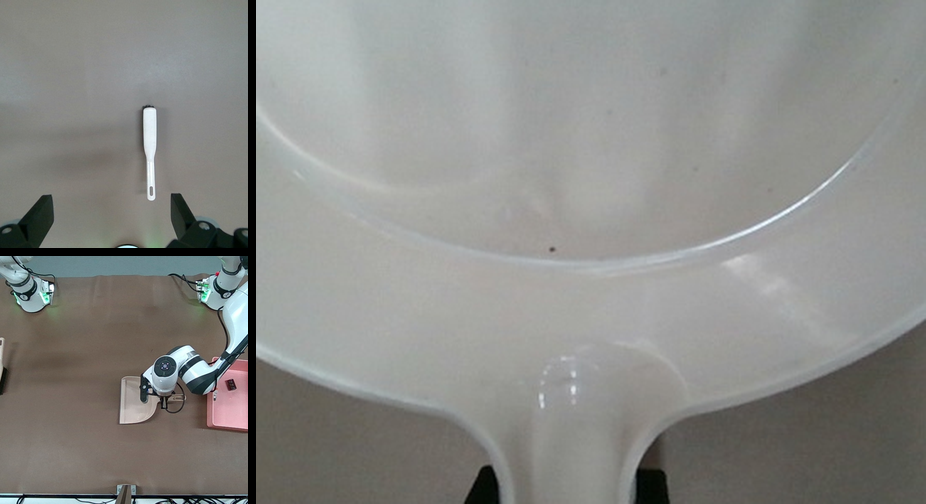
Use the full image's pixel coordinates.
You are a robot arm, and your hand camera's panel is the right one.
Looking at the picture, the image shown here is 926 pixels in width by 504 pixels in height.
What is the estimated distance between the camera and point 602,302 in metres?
0.17

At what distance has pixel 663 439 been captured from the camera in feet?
0.66

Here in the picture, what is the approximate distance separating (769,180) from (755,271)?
25 millimetres

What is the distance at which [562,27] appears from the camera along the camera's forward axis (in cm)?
17.2

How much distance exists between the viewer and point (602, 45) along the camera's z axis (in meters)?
0.17

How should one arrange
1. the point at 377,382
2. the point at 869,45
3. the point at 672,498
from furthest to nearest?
the point at 672,498, the point at 869,45, the point at 377,382

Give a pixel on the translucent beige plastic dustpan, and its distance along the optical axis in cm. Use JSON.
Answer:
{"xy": [608, 127], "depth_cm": 17.8}

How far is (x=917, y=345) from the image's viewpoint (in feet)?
0.62

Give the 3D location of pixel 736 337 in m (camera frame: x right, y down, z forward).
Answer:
(0.035, 0.021, 0.156)

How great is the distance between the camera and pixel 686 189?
180mm

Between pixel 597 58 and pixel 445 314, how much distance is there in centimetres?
7.7

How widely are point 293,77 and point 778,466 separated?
18.0 centimetres

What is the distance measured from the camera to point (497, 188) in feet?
0.60

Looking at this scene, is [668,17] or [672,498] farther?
[672,498]

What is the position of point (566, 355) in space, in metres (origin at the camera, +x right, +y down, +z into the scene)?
(-0.006, 0.025, 0.158)

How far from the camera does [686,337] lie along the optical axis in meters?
0.16

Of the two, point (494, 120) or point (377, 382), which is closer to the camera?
point (377, 382)
